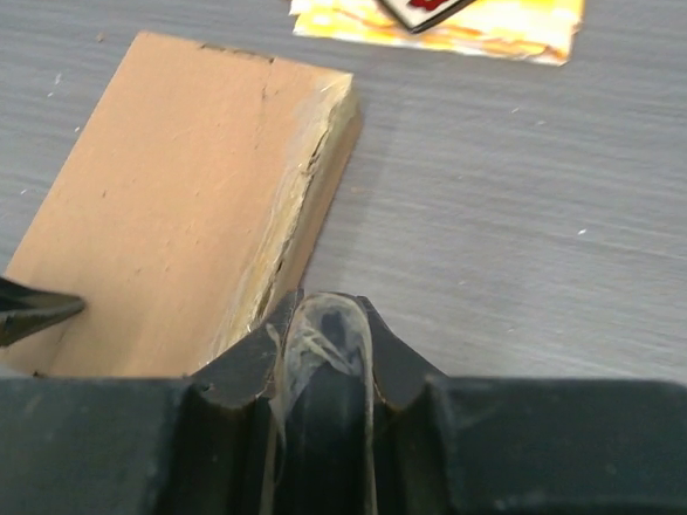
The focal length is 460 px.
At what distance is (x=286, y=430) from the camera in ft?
0.27

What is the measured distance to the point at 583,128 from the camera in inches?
13.55

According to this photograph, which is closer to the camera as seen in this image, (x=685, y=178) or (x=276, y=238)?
(x=276, y=238)

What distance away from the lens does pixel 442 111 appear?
36.4 centimetres

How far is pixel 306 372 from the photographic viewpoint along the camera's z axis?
0.295 ft

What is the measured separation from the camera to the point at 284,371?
0.09 meters

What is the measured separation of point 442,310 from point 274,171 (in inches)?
5.83

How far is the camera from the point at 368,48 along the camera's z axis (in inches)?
15.43

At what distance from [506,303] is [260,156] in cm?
19.3

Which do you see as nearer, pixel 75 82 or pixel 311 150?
pixel 311 150

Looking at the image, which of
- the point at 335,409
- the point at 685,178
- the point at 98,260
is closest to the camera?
the point at 335,409

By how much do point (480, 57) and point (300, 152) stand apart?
0.19 metres

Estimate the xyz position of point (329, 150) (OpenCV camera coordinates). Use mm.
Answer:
(-10, -73, 312)

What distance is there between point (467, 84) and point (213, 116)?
20.2cm

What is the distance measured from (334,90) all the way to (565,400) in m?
0.30

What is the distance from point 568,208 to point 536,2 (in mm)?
167

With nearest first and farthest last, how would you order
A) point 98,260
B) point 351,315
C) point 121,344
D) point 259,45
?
point 351,315 → point 121,344 → point 98,260 → point 259,45

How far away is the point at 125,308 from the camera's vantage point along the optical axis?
0.28m

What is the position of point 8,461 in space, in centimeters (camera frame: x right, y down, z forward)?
(-2.3, 1.4, 3.0)

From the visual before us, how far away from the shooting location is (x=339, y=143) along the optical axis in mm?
329

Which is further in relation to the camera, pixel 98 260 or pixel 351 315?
pixel 98 260

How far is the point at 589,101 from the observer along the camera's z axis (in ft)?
1.15

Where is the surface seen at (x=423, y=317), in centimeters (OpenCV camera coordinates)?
(5.5, 4.2, 31.8)
